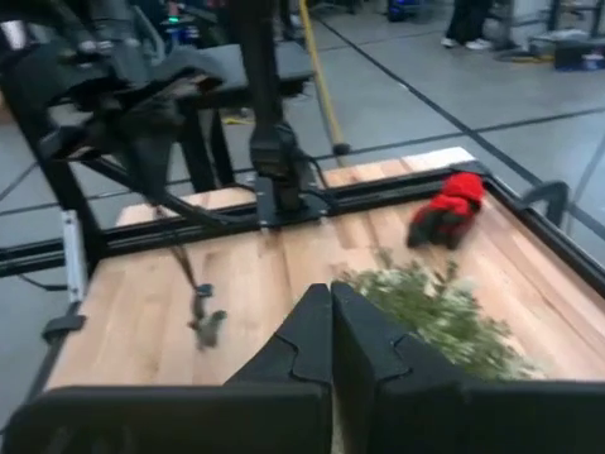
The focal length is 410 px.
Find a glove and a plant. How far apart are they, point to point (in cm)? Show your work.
Glove: pixel (442, 219), depth ≈ 61.7 cm
Plant: pixel (421, 297), depth ≈ 28.1 cm
Difference in the image plane ≈ 15.4 cm
Depth difference = 61.7 - 28.1 = 33.6 cm
Total distance = sqrt(difference in the image plane^2 + depth difference^2) = sqrt(15.4^2 + 33.6^2) = 37.0 cm
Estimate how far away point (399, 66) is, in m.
4.598
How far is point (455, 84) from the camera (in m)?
3.879
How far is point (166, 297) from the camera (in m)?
0.635
